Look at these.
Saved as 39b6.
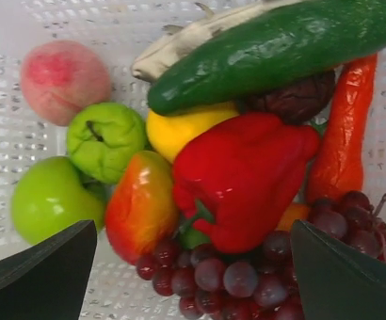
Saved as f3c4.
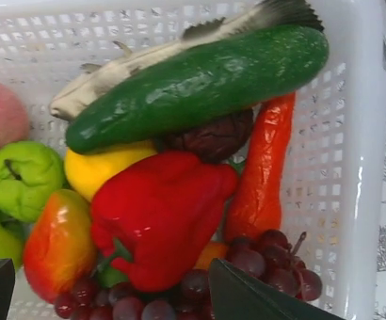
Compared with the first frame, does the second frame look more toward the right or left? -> Right.
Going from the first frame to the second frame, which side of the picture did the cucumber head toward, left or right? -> Left.
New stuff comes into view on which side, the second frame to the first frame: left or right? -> Left.
